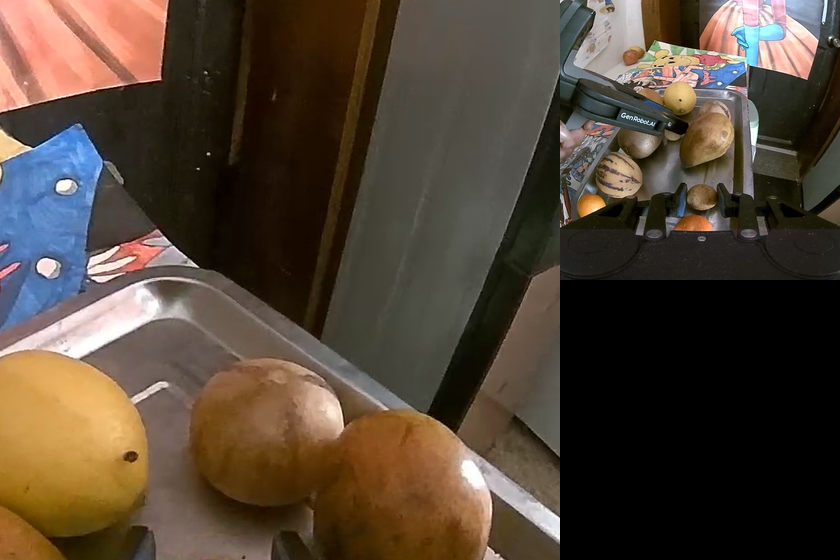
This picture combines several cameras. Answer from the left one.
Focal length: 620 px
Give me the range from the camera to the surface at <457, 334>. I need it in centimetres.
approx. 78 centimetres
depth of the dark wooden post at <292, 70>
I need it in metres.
approx. 0.86 metres
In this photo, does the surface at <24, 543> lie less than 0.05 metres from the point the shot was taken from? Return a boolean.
false
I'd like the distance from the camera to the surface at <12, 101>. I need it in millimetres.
approx. 711 millimetres
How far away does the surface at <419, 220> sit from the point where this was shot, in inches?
approx. 31 inches
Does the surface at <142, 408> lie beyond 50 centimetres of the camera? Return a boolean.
false
